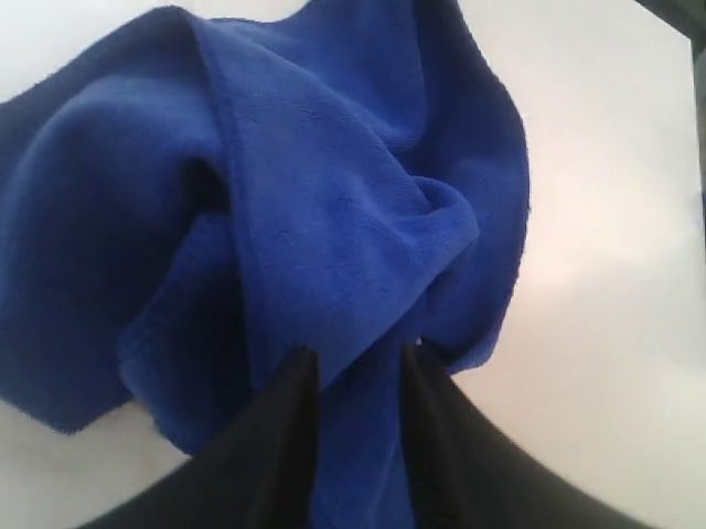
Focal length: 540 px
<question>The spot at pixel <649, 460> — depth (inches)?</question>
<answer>Around 9.5 inches</answer>
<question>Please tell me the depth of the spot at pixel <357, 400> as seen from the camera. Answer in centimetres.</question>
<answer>Around 18.0 centimetres</answer>
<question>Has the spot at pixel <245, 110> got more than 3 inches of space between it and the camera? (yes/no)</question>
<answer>Yes</answer>
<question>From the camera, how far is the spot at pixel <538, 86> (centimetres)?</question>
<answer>Around 37.6 centimetres</answer>
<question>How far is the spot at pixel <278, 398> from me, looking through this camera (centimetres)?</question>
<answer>Around 9.2 centimetres</answer>
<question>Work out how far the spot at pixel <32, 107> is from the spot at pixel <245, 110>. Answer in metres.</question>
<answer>Around 0.076 metres</answer>
